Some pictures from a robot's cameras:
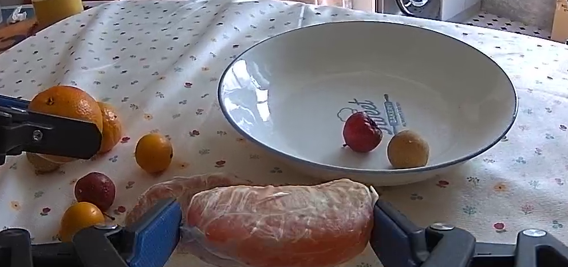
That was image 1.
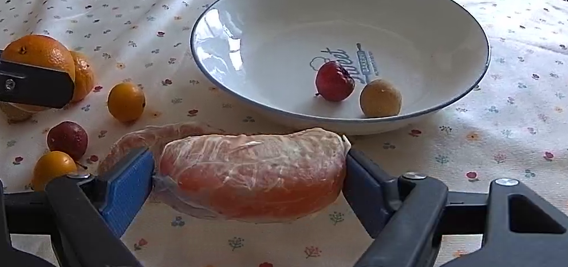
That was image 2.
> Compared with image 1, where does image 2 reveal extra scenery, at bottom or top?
Bottom.
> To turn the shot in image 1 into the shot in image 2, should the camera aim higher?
No.
